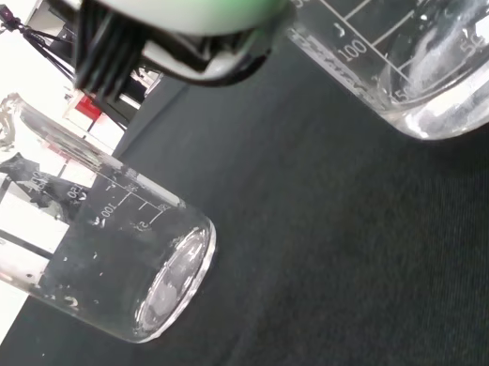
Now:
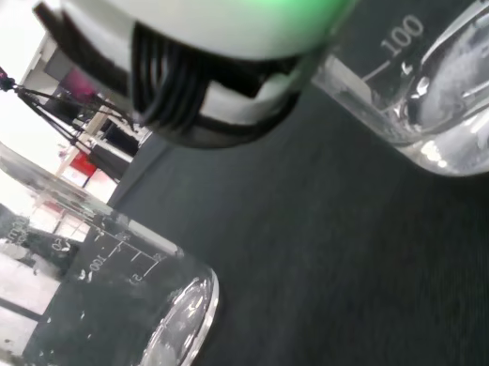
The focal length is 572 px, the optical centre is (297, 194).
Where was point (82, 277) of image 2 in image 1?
[96, 223]
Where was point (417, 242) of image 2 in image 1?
[378, 204]
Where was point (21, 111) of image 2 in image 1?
[27, 52]
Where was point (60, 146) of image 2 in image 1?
[66, 89]
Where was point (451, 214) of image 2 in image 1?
[407, 182]
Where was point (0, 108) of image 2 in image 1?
[2, 47]
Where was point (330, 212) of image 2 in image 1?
[313, 174]
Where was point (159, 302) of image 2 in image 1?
[162, 247]
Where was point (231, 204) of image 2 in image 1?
[229, 160]
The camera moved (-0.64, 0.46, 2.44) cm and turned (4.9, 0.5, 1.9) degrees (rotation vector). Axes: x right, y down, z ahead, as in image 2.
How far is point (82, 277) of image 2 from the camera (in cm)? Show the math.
Match in image 1: (96, 223)
Lens distortion: small
Without the rotation = (96, 223) rotated by (-4.9, -0.5, -1.9) degrees = (91, 279)
Disparity in x = 91 - 82 = 9 px, too small to triangulate
Depth ≈ 19.6 cm
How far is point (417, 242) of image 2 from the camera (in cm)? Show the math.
Match in image 1: (378, 204)
Lens distortion: small
Without the rotation = (378, 204) rotated by (-4.9, -0.5, -1.9) degrees = (374, 250)
Disparity in x = 374 - 417 = -43 px
Pixels from centre = 374 - 297 = 77 px
Depth = (focal length · move right - pixels from centre · move ahead) / disparity = (572 · (-0.64) - 77 · 2.44) / (-43) = (-366.08 - 187.88) / (-43) = -553.96 / (-43) = 12.9 cm
